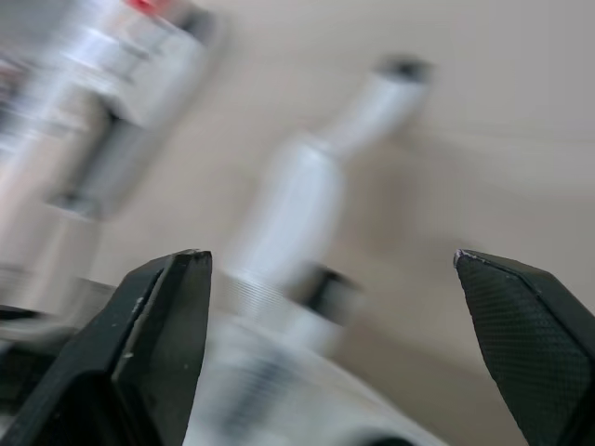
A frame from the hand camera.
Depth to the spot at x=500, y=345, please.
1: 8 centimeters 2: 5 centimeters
1
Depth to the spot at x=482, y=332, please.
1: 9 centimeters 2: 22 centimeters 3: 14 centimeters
1
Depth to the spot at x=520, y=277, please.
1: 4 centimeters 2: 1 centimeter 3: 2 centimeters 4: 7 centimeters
4
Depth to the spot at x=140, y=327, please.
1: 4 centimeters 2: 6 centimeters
2
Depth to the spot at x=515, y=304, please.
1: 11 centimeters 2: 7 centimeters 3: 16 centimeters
2
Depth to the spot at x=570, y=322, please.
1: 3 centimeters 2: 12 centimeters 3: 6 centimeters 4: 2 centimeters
3
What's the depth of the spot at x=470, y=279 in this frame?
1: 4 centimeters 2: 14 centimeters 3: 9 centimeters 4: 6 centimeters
3
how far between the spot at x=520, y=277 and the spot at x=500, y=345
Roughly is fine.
2 centimeters
